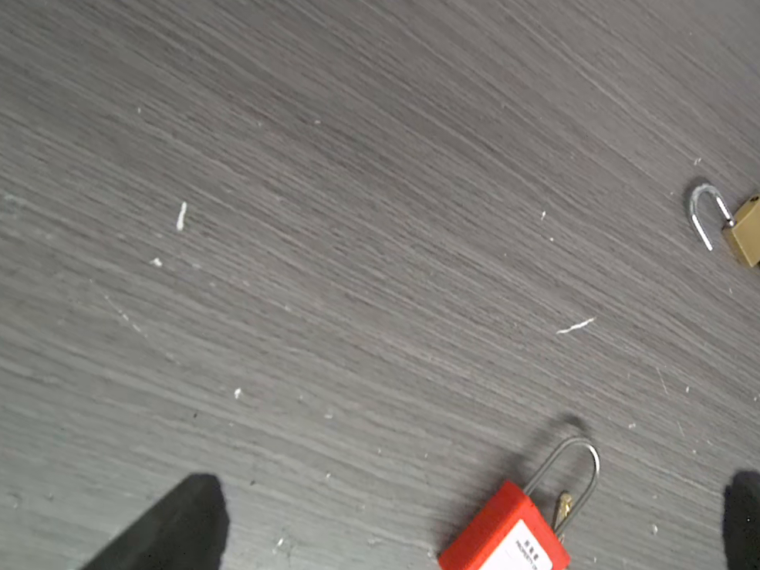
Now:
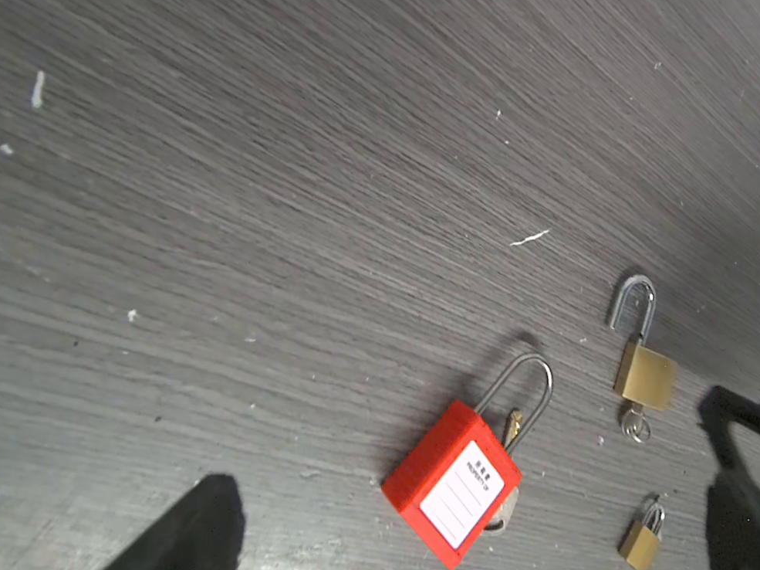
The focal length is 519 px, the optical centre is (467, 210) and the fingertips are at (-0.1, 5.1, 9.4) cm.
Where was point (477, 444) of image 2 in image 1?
[526, 523]
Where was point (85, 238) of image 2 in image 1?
[207, 330]
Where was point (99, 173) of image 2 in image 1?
[220, 278]
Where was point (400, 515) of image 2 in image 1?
out of view
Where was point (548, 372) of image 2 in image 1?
[595, 456]
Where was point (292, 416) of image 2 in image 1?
[361, 487]
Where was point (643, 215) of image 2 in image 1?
[690, 303]
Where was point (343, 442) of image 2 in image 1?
[404, 514]
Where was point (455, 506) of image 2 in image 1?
out of view
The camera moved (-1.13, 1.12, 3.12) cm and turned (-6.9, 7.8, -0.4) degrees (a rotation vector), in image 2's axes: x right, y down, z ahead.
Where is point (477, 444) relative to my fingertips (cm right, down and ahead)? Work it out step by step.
Same point in image 1: (526, 523)
Lens distortion: small
With the camera's turn undone = (526, 523) rotated by (6.9, -7.8, 0.4) degrees = (452, 442)
Parallax in x = 452 - 477 = -25 px
Pixels from centre = 452 - 467 = -15 px
Depth = (focal length × move right - pixels from centre × move ahead) / parallax = (519 × (-1.13) - (-15) × 3.12) / (-25) = (-586.47 - (-46.8)) / (-25) = -539.67 / (-25) = 21.6 cm
Right of the camera ≈ 0.4 cm
Down from the camera ≈ 9.1 cm
From the fingertips = (right, down, depth) - fingertips = (0.4, 9.1, 21.6) - (-0.1, 5.1, 9.4) = (0.5, 4.0, 12.2) cm
Is that point where the fingertips would close? no
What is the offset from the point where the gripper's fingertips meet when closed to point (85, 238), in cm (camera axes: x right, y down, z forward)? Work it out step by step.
Same point in image 1: (207, 330)
Lens distortion: small, but non-square pixels can throw off triangulation
Depth by eye ≈ 15.8 cm
Right of the camera = (x - centre x) × depth / focal length = (85 - 467) × 15.8 / 519 = -11.6 cm
Down from the camera = (y - centre y) × depth / focal length = (238 - 210) × 15.8 / 519 = 0.9 cm
From the fingertips = (right, down, depth) - fingertips = (-11.6, 0.9, 15.8) - (-0.1, 5.1, 9.4) = (-11.5, -4.2, 6.4) cm
Is that point where the fingertips would close? no
